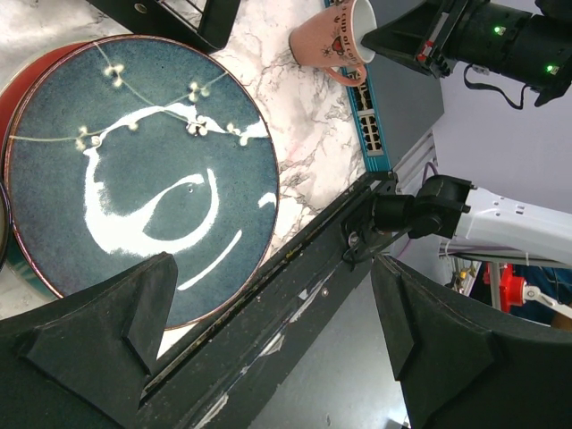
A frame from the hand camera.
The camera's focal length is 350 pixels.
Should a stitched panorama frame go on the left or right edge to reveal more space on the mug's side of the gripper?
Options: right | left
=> right
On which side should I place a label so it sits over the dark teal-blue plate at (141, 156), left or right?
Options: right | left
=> left
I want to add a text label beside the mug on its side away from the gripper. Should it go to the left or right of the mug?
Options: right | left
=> right
